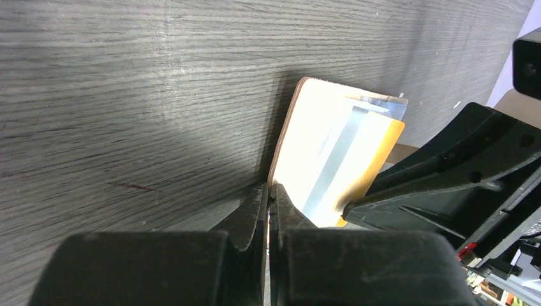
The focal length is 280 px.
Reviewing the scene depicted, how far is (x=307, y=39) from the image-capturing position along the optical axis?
0.428 ft

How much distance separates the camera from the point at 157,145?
0.323ft

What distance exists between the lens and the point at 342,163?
0.17 metres

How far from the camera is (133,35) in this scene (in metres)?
0.08

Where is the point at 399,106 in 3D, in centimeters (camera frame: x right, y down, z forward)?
(10.0, -3.8, 21.2)

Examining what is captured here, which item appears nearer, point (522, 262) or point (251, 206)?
point (251, 206)

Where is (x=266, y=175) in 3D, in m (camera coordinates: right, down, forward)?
(-0.002, 0.011, 0.150)

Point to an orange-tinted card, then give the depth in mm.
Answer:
[379, 153], 178 mm

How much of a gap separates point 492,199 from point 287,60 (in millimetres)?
152

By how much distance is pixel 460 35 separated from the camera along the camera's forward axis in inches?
11.30

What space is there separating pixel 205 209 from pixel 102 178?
4.9 cm

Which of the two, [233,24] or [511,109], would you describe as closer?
[233,24]

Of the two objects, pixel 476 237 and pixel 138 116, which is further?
pixel 476 237

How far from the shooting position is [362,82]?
0.18m

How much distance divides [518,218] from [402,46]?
0.14m

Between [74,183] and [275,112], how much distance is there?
8.6 cm

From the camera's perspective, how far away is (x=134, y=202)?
0.10 metres

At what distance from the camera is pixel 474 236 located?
0.574ft
